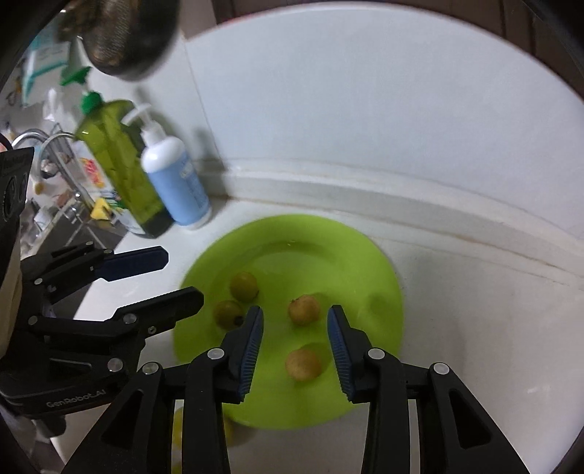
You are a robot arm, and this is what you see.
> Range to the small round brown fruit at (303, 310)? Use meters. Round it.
The depth is 0.18 m.
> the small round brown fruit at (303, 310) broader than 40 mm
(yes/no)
no
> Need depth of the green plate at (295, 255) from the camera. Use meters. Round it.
Maybe 0.24 m.
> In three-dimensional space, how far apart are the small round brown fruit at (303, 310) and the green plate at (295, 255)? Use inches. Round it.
I get 3 in.
